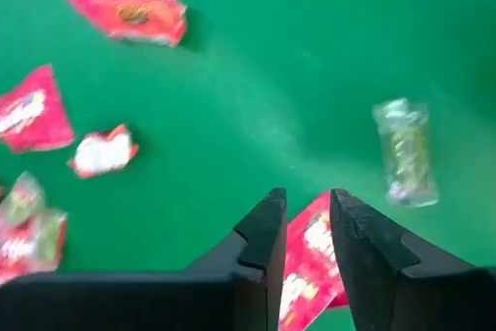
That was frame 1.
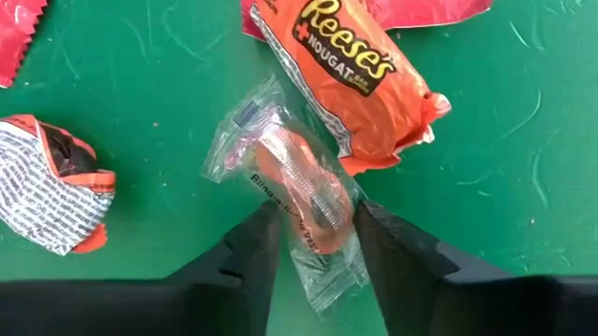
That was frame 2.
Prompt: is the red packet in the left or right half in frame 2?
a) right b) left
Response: b) left

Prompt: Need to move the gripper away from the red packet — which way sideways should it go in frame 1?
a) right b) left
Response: a) right

